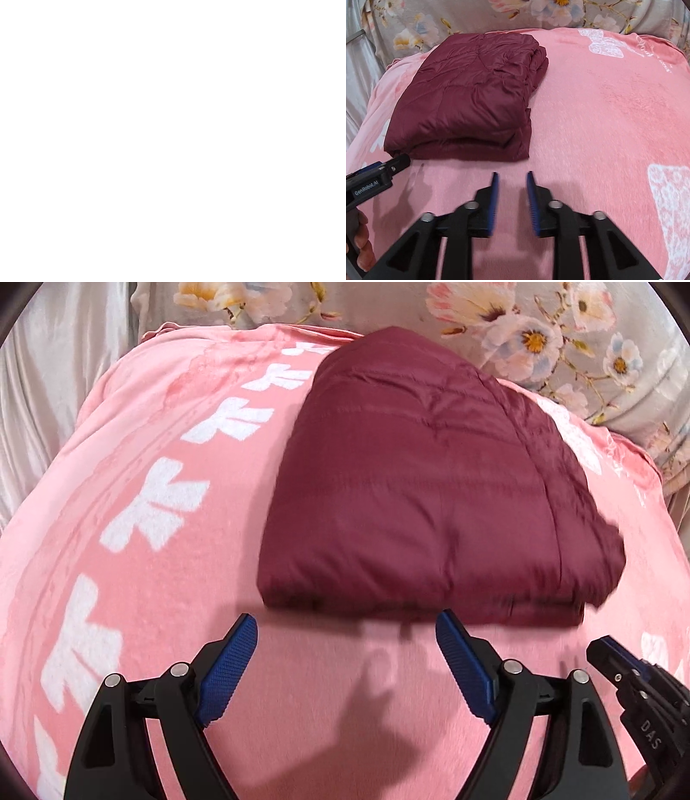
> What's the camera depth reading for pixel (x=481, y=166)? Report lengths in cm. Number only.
15.9
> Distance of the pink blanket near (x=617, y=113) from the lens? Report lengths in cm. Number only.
16.7
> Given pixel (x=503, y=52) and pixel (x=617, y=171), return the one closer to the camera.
pixel (x=617, y=171)
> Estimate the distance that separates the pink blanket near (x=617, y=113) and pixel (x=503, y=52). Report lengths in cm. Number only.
17.8
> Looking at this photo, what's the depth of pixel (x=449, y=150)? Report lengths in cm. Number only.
15.5
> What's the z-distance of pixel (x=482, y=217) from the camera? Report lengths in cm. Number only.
7.0
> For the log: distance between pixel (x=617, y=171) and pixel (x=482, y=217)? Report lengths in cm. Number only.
13.4
